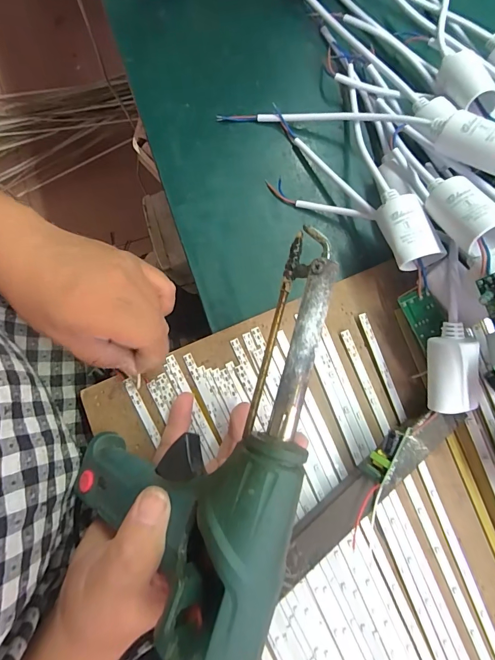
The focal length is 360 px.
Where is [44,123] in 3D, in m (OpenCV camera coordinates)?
(-0.588, -0.600, 0.997)

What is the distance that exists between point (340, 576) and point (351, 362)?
136 millimetres

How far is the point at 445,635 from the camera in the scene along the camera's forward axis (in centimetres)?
24.3

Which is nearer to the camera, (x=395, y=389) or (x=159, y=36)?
(x=395, y=389)

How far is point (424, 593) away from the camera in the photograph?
9.68 inches

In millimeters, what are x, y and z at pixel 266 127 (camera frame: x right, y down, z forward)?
(16, -166, 281)

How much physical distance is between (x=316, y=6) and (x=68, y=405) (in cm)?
38.3

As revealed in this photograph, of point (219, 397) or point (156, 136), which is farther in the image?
point (156, 136)

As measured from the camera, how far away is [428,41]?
26.8 cm

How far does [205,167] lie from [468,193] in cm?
18.5

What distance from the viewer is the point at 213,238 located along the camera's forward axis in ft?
0.88

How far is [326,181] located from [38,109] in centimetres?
110.9

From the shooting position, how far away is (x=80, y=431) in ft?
0.93

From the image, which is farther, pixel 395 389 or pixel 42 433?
pixel 395 389

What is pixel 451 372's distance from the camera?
0.22 metres

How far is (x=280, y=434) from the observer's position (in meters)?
0.16

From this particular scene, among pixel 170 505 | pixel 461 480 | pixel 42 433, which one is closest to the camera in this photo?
pixel 170 505

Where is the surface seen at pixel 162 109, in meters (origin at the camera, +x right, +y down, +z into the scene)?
(-0.070, -0.182, 0.283)

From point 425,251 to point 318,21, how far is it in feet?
0.77

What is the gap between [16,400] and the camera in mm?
204

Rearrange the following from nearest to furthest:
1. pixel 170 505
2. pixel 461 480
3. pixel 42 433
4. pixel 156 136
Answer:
pixel 170 505, pixel 42 433, pixel 461 480, pixel 156 136

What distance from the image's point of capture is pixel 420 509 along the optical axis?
0.25 meters

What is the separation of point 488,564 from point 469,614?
1.27 inches
